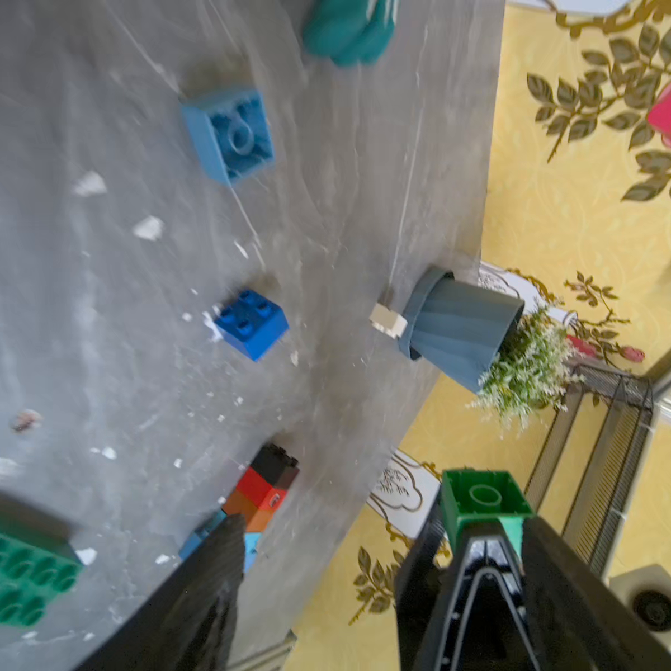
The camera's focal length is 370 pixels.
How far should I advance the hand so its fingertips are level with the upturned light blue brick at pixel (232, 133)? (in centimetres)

13.6 cm along the approach axis.

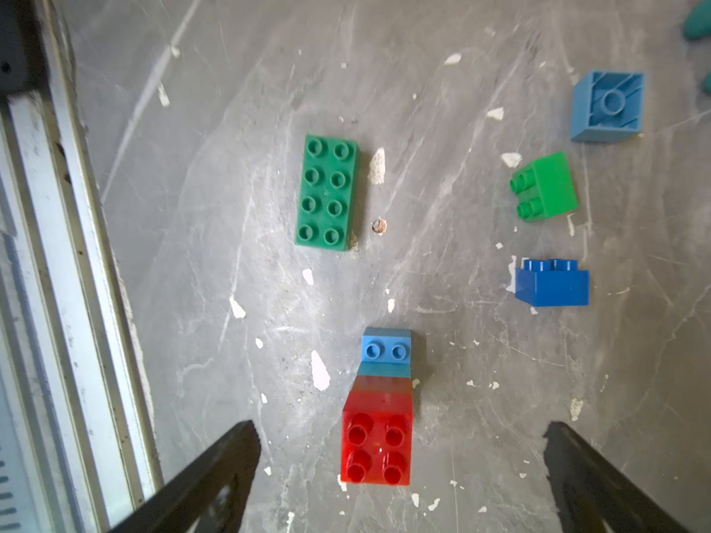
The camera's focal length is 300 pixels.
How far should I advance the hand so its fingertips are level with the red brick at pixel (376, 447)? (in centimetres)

2.3 cm along the approach axis.

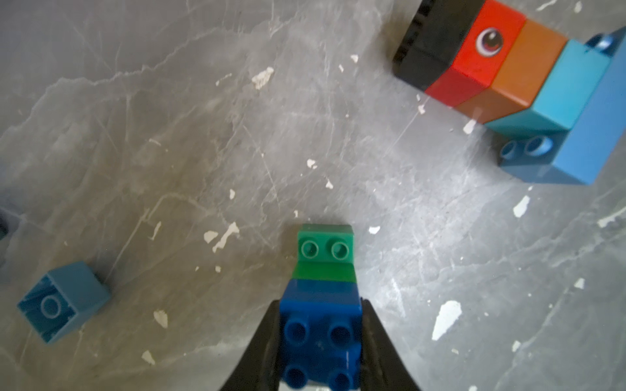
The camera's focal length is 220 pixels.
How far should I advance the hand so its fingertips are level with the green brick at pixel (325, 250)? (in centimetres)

2.9 cm along the approach axis.

